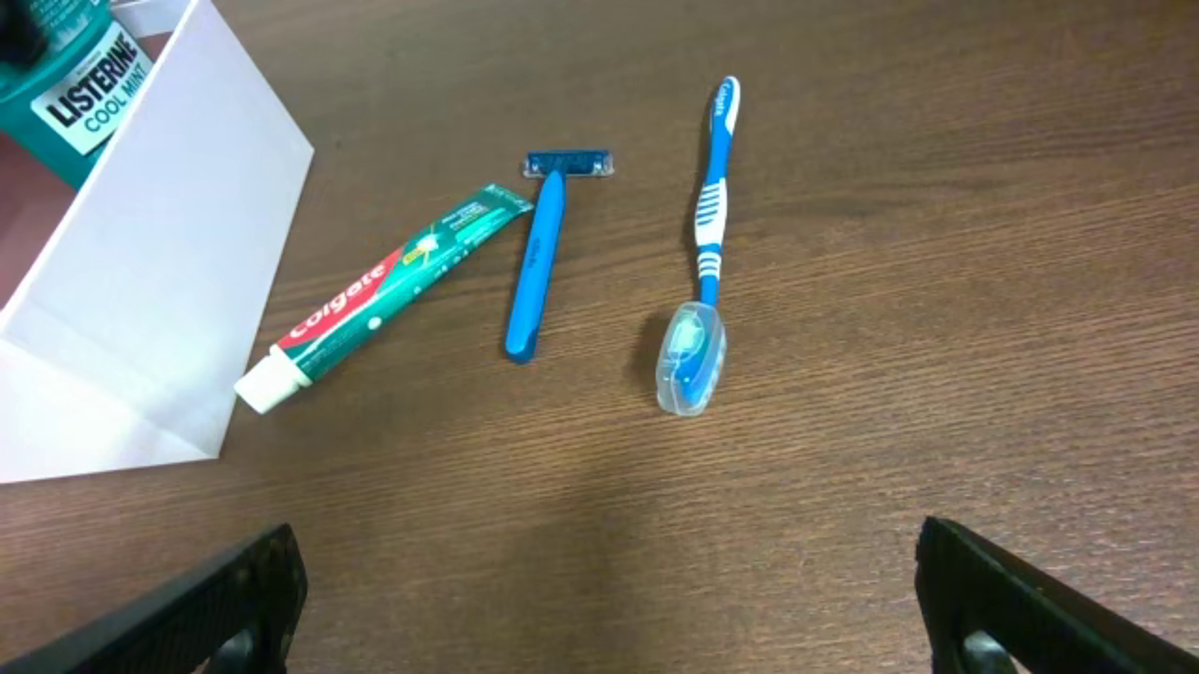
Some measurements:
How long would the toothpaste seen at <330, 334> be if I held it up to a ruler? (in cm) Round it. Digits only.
14

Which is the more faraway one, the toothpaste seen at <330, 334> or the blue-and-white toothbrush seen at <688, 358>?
toothpaste

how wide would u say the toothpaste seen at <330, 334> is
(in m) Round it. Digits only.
0.02

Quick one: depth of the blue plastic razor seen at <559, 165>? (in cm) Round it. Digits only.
29

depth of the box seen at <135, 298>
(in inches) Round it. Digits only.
8

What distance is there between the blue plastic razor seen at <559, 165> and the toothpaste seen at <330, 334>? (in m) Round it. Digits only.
0.13

